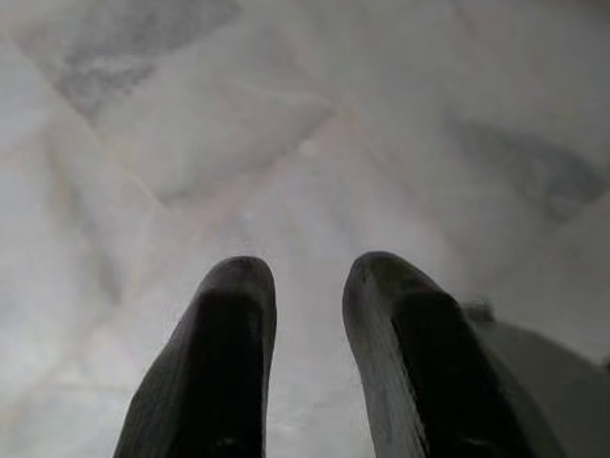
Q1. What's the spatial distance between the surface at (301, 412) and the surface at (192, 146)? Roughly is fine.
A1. 14 inches

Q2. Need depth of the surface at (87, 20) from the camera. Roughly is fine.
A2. 28 inches

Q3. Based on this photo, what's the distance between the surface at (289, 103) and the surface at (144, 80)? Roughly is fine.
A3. 8 inches

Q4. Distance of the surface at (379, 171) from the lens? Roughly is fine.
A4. 26 inches

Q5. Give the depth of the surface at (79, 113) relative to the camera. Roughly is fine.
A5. 27 inches

